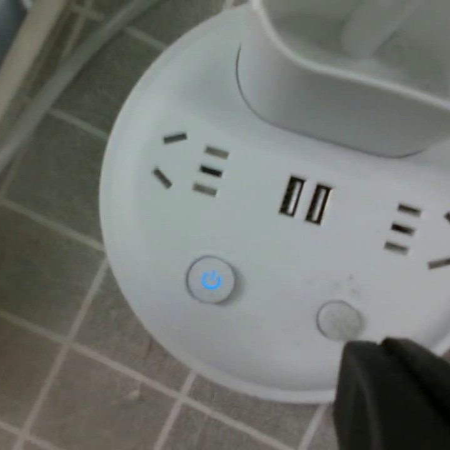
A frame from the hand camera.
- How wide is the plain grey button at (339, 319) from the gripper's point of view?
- 0.015 m
